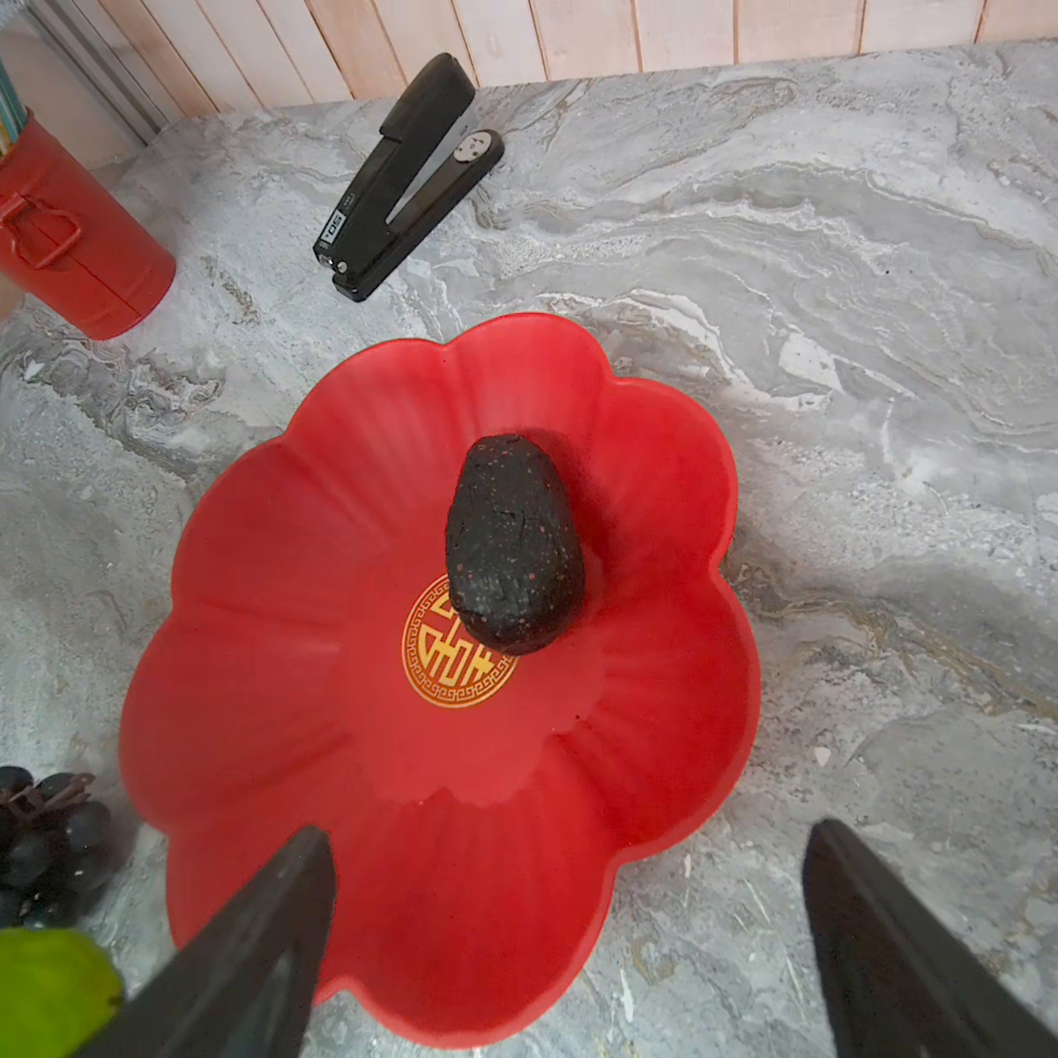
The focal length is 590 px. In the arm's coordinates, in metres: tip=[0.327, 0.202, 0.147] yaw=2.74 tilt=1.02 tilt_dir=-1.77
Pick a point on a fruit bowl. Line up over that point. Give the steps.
Fruit bowl: pixel (488, 777)
Going straight down, the gripper lands at: (649, 864)
Gap right in the image ≈ -0.070 m
Gap up in the image ≈ 0.030 m
Image right, in the arm's axes = (cos(yaw), sin(yaw)) = (cos(2.74), sin(2.74)) = (-0.920, 0.391)
Image up, in the arm's axes = (-sin(yaw), cos(yaw)) = (-0.391, -0.920)
Move = gap right × image right + gap up × image up = -0.070 × (-0.920, 0.391) + 0.030 × (-0.391, -0.920) = (0.053, -0.055) m
Target = tip + move = (0.327, 0.202) + (0.053, -0.055) = (0.380, 0.147) m
Length of the move = √(0.053² + (-0.055)²) = 0.076 m
Lined up already (within 0.02 m)? 0.076 ≥ 0.02, so no
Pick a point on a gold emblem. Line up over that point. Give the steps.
Gold emblem: pixel (458, 674)
Going straight down, the gripper lands at: (649, 864)
Gap right in the image ≈ -0.086 m
Gap up in the image ≈ 0.070 m
Image right, in the arm's axes = (cos(yaw), sin(yaw)) = (cos(2.74), sin(2.74)) = (-0.920, 0.391)
Image up, in the arm's axes = (-sin(yaw), cos(yaw)) = (-0.391, -0.920)
Move = gap right × image right + gap up × image up = -0.086 × (-0.920, 0.391) + 0.070 × (-0.391, -0.920) = (0.052, -0.098) m
Target = tip + move = (0.327, 0.202) + (0.052, -0.098) = (0.379, 0.104) m
Length of the move = √(0.052² + (-0.098)²) = 0.111 m
Lined up already (within 0.02 m)? 0.111 ≥ 0.02, so no
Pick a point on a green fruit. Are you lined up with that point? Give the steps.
Green fruit: pixel (11, 994)
Going straight down, the gripper lands at: (649, 864)
Gap right in the image ≈ -0.160 m
Gap up in the image ≈ -0.027 m
Image right, in the arm's axes = (cos(yaw), sin(yaw)) = (cos(2.74), sin(2.74)) = (-0.920, 0.391)
Image up, in the arm's axes = (-sin(yaw), cos(yaw)) = (-0.391, -0.920)
Move = gap right × image right + gap up × image up = -0.160 × (-0.920, 0.391) + (-0.027) × (-0.391, -0.920) = (0.158, -0.038) m
Target = tip + move = (0.327, 0.202) + (0.158, -0.038) = (0.485, 0.164) m
Length of the move = √(0.158² + (-0.038)²) = 0.163 m
Lined up (within 0.02 m)? 0.163 ≥ 0.02, so no
